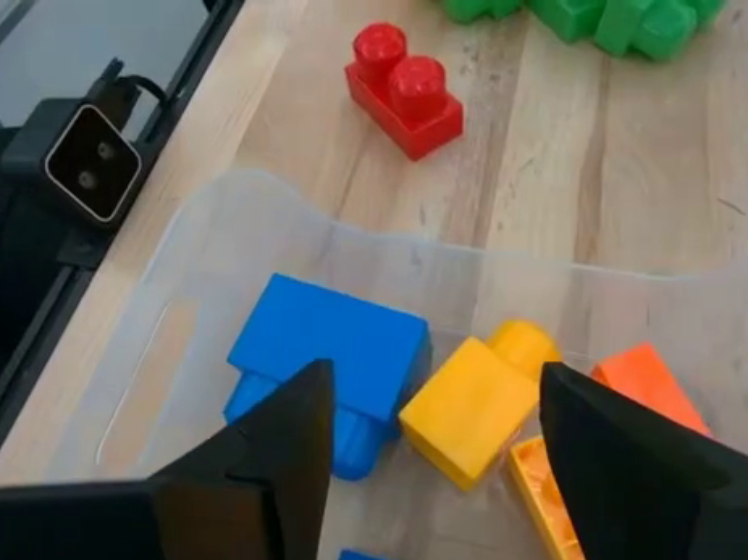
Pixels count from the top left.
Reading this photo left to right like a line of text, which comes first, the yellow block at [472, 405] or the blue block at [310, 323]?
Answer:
the blue block
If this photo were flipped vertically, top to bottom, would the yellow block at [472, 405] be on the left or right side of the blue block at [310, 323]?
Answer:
right
